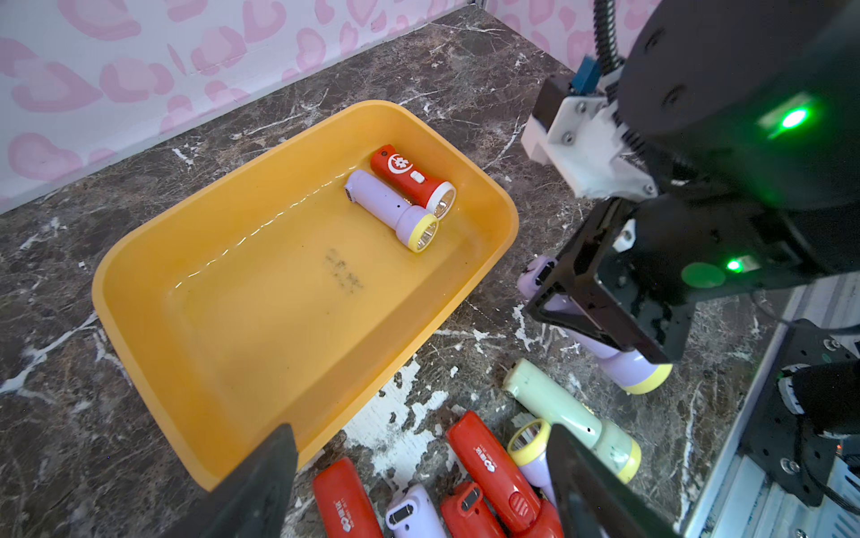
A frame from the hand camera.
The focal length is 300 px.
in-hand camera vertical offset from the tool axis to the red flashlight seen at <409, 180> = 1 centimetre up
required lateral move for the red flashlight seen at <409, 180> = left
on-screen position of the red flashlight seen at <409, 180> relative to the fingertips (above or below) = above
